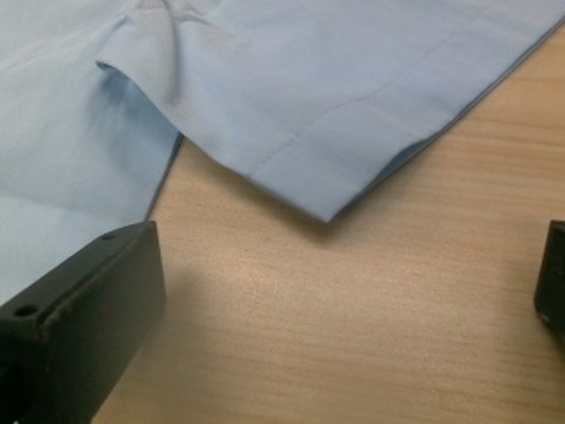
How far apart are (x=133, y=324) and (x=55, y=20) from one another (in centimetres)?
13.4

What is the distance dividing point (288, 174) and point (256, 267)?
28 mm

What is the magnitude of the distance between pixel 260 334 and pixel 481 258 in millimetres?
62

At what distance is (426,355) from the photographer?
9.2 cm

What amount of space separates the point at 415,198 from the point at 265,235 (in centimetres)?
4.5

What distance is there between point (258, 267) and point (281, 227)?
0.013m

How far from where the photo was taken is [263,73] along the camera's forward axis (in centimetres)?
13.4

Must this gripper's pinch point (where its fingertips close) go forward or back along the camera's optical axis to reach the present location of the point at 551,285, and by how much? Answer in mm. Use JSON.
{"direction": "back", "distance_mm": 36}

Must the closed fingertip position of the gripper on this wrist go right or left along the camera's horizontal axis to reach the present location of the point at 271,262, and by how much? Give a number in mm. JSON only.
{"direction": "left", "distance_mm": 21}

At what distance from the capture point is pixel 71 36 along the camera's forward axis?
14.8 cm

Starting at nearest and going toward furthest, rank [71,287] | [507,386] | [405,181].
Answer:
1. [71,287]
2. [507,386]
3. [405,181]

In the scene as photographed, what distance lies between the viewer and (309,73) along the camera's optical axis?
0.132 metres

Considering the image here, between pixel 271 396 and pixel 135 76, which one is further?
pixel 135 76

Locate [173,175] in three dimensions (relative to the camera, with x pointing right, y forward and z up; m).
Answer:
(-0.033, 0.119, 0.011)

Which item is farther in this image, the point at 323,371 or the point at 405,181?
the point at 405,181

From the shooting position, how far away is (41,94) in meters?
0.138

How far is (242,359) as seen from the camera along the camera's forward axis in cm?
9.5

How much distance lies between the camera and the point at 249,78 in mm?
133

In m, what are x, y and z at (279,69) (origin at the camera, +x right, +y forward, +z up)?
(-0.001, 0.134, 0.050)

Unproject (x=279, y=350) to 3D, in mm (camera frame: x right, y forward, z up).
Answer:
(0, 95, -34)

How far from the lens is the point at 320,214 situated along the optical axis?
0.342 feet

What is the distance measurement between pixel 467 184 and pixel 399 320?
0.152ft

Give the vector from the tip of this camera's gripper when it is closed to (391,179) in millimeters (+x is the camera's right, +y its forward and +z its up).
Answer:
(15, 3, 16)

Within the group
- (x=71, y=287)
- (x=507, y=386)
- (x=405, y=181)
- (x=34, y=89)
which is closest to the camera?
(x=71, y=287)

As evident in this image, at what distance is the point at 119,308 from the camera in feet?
0.238

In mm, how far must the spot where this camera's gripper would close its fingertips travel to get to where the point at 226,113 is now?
54

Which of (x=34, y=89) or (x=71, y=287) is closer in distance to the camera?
(x=71, y=287)
